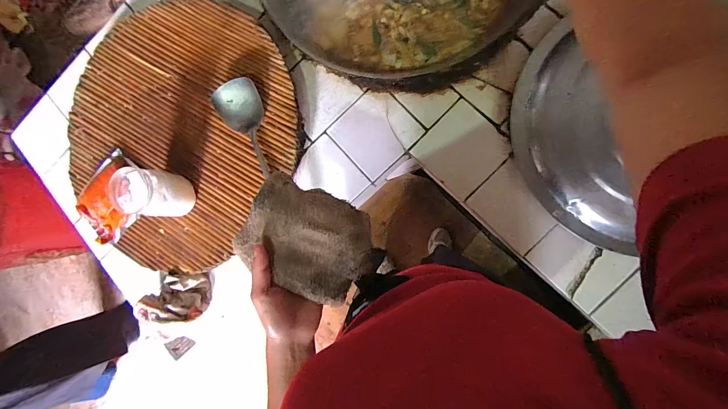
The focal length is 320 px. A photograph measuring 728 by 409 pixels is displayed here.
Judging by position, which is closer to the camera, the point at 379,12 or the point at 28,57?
the point at 379,12

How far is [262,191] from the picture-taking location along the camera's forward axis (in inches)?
15.60

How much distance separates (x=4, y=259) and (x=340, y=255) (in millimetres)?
1845

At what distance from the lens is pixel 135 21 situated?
2.345ft

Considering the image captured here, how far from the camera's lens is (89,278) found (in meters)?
1.765

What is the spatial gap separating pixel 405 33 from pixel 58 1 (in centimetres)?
231.0

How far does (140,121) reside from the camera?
0.709 m

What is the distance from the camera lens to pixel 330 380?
286 mm

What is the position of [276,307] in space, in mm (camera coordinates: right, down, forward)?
(-102, 120, 376)

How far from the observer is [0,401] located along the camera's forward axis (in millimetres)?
946

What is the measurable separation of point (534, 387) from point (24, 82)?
2711 mm

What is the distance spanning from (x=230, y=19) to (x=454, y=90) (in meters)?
0.484

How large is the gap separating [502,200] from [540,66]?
256 millimetres

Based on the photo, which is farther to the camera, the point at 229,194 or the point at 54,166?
the point at 54,166

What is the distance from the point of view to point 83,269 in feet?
5.625

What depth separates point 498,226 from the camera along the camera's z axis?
0.630 metres

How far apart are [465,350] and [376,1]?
0.723m

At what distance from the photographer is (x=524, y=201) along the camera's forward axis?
0.618 m

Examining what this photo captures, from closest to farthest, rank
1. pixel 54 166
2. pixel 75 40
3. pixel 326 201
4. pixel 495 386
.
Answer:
pixel 495 386, pixel 326 201, pixel 54 166, pixel 75 40

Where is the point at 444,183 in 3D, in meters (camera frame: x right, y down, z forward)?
(0.160, -0.043, 0.647)

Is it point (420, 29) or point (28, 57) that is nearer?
point (420, 29)

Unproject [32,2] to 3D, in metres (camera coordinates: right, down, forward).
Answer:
(-1.829, -1.115, 1.783)

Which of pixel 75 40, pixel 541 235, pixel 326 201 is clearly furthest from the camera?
pixel 75 40
